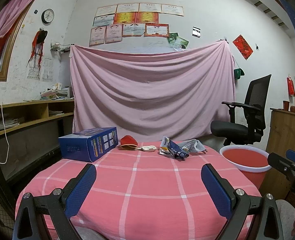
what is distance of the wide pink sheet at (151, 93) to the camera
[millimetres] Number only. 1221
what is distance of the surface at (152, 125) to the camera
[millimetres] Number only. 1251
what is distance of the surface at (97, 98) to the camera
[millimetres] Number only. 1179
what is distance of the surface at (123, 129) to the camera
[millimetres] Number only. 1257
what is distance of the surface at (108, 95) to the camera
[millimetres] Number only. 1202
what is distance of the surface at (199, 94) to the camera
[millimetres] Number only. 1245
